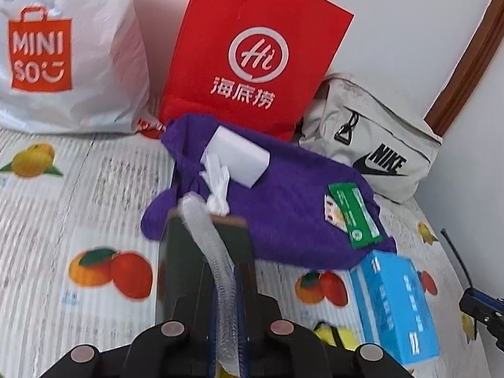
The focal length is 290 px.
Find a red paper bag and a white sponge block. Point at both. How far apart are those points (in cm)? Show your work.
Red paper bag: at (252, 45), depth: about 35.8 cm
White sponge block: at (241, 154), depth: about 37.1 cm
Gap across the image: about 15.4 cm
Depth gap = 37.1 - 35.8 = 1.3 cm
Straight-line distance = sqrt(gap across the image^2 + depth gap^2) = sqrt(15.4^2 + 1.3^2) = 15.5 cm
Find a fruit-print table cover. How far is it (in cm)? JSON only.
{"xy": [8, 248], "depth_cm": 22.5}
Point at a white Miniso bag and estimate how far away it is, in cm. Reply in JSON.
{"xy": [64, 27], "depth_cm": 22.0}
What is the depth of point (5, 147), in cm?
29.7
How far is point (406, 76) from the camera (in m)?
0.565
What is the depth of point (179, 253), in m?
0.230
